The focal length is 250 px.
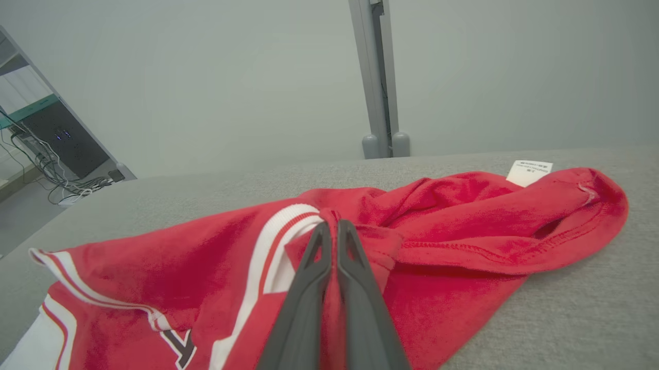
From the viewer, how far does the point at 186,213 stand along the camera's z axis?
30.2 cm

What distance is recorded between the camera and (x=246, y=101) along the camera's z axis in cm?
63.5

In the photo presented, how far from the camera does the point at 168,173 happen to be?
3.012 feet

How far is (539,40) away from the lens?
39.7 cm

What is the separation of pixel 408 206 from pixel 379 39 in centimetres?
43.4

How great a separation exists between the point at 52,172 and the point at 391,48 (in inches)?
77.02

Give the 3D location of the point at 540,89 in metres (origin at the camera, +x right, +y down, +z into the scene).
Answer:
(0.379, -0.208, 0.441)

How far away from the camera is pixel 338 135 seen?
630 millimetres

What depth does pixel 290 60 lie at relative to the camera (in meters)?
0.54

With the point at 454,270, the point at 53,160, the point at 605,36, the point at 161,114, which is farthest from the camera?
the point at 53,160

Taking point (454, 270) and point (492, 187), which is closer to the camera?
point (454, 270)

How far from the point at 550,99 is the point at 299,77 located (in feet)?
1.60

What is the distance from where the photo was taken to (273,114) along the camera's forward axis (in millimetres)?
638

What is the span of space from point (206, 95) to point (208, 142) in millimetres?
152

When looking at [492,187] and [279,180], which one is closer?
[492,187]

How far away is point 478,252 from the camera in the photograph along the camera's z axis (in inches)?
5.63

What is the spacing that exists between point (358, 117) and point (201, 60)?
39.3cm

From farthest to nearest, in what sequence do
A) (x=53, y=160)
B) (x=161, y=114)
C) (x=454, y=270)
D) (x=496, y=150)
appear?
(x=53, y=160) → (x=161, y=114) → (x=496, y=150) → (x=454, y=270)

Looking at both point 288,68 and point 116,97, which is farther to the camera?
point 116,97

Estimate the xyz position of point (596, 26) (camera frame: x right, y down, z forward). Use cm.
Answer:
(41.2, -27.6, 36.1)

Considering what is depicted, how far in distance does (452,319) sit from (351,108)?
1.710 ft

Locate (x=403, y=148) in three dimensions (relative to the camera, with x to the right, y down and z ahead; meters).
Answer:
(0.172, -0.133, 0.587)

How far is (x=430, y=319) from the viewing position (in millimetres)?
136
